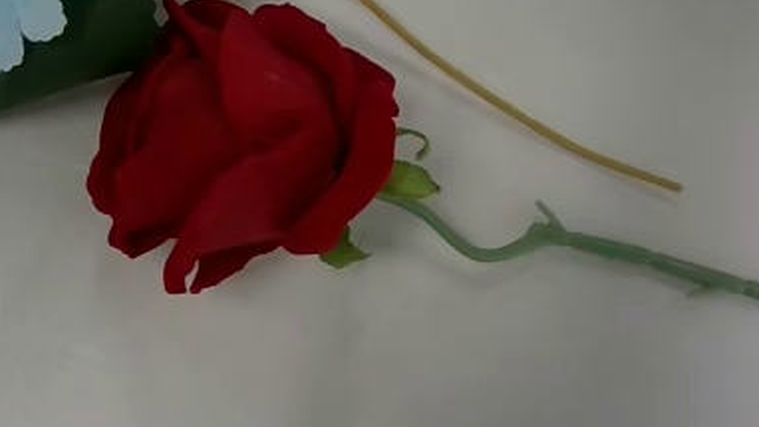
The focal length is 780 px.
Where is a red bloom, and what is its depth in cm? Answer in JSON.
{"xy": [231, 140], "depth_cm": 18.9}
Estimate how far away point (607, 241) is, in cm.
26.0
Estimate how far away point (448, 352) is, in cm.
24.6
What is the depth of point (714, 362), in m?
0.256
